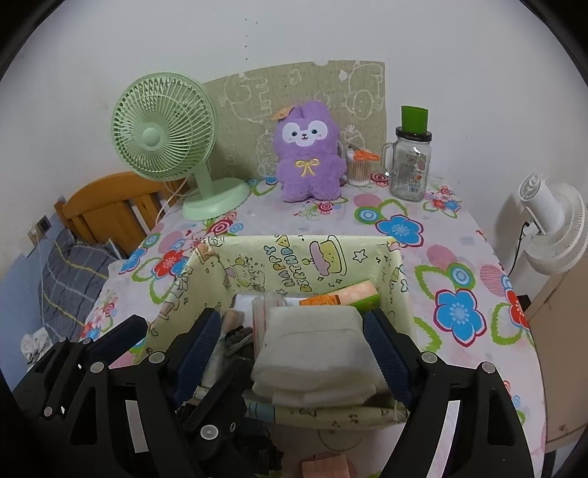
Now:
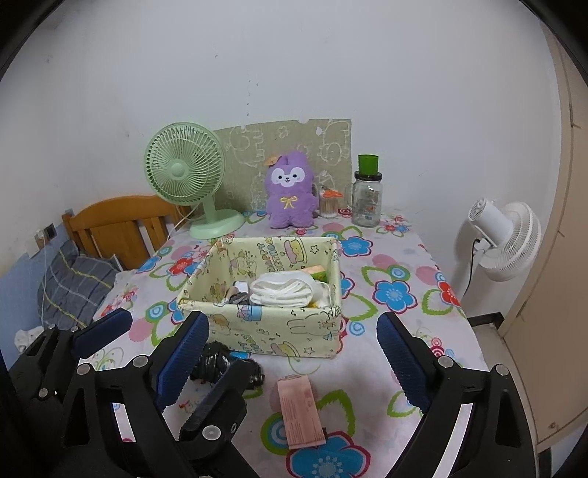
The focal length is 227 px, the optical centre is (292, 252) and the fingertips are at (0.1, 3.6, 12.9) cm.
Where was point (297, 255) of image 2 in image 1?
[331, 264]
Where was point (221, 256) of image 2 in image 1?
[208, 266]
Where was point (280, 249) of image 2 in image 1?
[302, 254]
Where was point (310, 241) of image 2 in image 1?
[354, 242]
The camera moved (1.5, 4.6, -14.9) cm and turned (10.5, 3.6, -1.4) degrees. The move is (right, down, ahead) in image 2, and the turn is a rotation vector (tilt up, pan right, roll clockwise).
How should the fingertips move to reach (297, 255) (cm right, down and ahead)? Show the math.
In image 1: (331, 264)
Lens distortion: small
Without the rotation = (331, 264) rotated by (-10.5, -3.6, 1.4) degrees = (316, 307)
Disparity in y = 307 - 255 = 52 px
Pixels from centre = 307 - 252 = 55 px
Depth = (focal length * move down - pixels from centre * move ahead) / disparity = (227 * 4.6 - 55 * (-14.9)) / 52 = (1044.2 - (-819.5)) / 52 = 1863.7 / 52 = 35.8 cm
Right of the camera: about 0.9 cm
Down from the camera: about 0.6 cm
Offset = (right, down, depth) - fingertips = (0.9, 0.6, 35.8) - (0.1, 3.6, 12.9) = (0.8, -3.0, 22.9) cm
Is that point where the fingertips would close? no
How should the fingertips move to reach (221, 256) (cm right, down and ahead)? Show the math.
In image 1: (208, 266)
Lens distortion: small
Without the rotation = (208, 266) rotated by (-10.5, -3.6, 1.4) degrees = (188, 307)
Disparity in y = 307 - 256 = 51 px
Pixels from centre = 307 - 252 = 55 px
Depth = (focal length * move down - pixels from centre * move ahead) / disparity = (227 * 4.6 - 55 * (-14.9)) / 51 = (1044.2 - (-819.5)) / 51 = 1863.7 / 51 = 36.5 cm
Right of the camera: about -11.8 cm
Down from the camera: about 0.7 cm
Offset = (right, down, depth) - fingertips = (-11.8, 0.7, 36.5) - (0.1, 3.6, 12.9) = (-11.9, -2.9, 23.6) cm
Is that point where the fingertips would close? no
